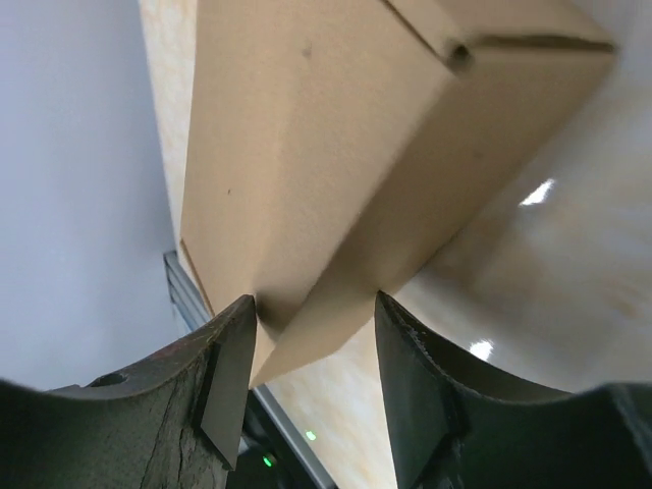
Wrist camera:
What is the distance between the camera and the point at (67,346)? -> 19.8in
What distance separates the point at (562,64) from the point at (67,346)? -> 23.3in
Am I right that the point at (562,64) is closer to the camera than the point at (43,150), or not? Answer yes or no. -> yes
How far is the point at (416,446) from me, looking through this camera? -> 3.4in
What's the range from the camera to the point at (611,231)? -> 3.5in
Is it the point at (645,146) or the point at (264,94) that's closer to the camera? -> the point at (645,146)
